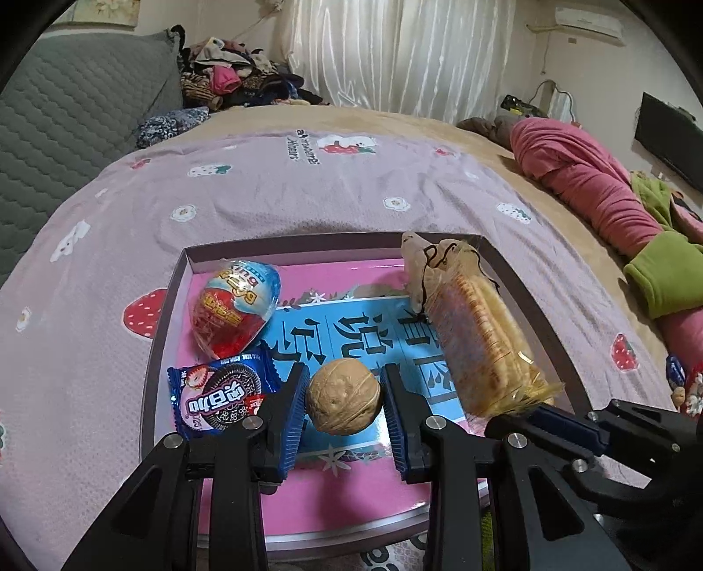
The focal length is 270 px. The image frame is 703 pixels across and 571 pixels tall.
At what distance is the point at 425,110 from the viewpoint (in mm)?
2027

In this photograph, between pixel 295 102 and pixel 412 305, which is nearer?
pixel 412 305

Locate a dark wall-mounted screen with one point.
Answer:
(668,132)

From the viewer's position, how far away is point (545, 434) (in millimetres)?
80

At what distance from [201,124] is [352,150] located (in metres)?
0.801

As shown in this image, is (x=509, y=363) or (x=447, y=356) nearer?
(x=509, y=363)

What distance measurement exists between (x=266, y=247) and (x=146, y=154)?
21.56 inches

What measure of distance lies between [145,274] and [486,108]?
3229 mm

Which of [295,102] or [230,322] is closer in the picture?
[230,322]

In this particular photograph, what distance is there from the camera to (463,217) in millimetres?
338

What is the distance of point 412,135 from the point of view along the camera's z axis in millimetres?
754

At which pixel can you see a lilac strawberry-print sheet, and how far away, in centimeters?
(272,193), 32.5 centimeters

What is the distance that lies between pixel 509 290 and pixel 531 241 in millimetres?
168

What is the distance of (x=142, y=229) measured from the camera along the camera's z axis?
25.9cm

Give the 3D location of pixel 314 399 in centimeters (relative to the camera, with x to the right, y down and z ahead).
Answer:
(-1.3, 3.9, 10.2)

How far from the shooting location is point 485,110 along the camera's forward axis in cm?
208.4

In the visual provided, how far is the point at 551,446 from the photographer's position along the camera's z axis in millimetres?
74

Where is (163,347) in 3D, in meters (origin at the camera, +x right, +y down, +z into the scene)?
(-0.127, 0.032, 0.154)

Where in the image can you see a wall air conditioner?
(588, 19)

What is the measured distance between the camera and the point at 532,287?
0.265m
